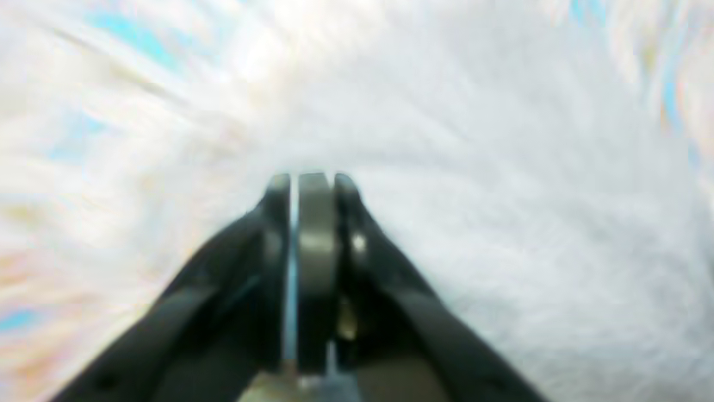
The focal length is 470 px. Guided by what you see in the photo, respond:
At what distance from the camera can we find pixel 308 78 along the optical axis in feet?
0.686

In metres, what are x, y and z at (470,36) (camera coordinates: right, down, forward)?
(0.050, -0.073, 0.221)

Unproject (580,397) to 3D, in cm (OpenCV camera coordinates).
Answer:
(8.6, 7.7, 18.5)

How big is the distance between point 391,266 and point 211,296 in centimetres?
3.3

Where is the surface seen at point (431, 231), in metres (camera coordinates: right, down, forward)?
(0.030, 0.013, 0.195)

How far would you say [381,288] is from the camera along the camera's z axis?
8.2cm

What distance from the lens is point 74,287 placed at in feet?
0.576

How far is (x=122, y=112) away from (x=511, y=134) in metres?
0.166

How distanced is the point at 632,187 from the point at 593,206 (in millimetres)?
21

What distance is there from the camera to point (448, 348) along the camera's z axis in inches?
2.68

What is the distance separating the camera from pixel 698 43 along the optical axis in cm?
23.0

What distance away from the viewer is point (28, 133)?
0.606ft

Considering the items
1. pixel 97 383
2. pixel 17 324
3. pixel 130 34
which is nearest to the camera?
pixel 97 383

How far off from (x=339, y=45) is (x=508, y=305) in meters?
0.133

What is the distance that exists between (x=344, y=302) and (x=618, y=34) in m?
0.200

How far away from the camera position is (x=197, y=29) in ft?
0.674

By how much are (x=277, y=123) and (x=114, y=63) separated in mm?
75

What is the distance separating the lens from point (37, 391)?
0.538ft

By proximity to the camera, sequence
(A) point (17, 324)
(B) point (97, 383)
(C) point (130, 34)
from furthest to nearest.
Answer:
(C) point (130, 34) > (A) point (17, 324) > (B) point (97, 383)

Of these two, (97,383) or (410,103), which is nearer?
(97,383)

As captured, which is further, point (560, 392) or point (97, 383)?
point (560, 392)

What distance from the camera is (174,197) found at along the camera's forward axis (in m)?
0.189

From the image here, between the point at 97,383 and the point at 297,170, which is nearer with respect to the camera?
the point at 97,383
